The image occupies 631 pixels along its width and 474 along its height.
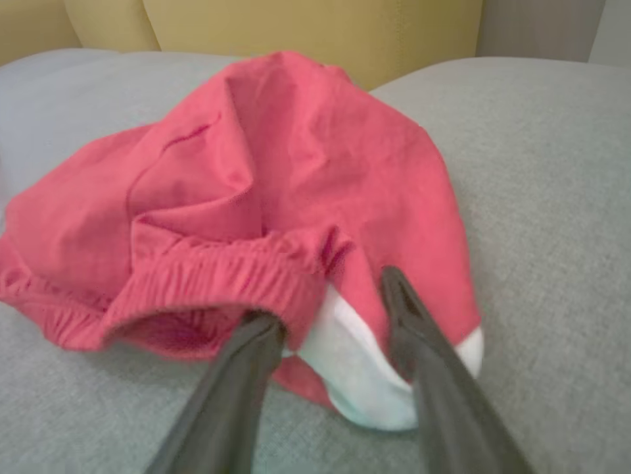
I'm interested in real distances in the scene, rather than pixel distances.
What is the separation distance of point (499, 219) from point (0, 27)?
2.66 metres

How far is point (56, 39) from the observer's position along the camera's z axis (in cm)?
191.3

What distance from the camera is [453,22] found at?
24.01 inches

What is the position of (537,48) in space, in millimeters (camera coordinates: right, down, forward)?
(474, -404, 656)

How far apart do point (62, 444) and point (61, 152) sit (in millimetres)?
462

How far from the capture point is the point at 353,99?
163 millimetres

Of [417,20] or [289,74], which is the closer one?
[289,74]

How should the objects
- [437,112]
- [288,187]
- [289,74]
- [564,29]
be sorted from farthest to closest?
[564,29] → [437,112] → [289,74] → [288,187]

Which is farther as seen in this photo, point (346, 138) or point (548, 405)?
point (346, 138)

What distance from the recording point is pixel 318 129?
0.504 feet

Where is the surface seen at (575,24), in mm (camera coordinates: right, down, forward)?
(512, -422, 596)

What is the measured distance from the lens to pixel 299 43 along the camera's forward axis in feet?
2.34

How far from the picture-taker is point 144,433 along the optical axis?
0.11 meters

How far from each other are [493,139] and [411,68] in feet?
1.38

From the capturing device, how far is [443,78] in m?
0.41

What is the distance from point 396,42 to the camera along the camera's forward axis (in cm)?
57.1

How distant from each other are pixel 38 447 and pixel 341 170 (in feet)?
0.51

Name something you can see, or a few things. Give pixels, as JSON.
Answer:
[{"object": "gathered elastic waistband", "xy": [210, 277]}]
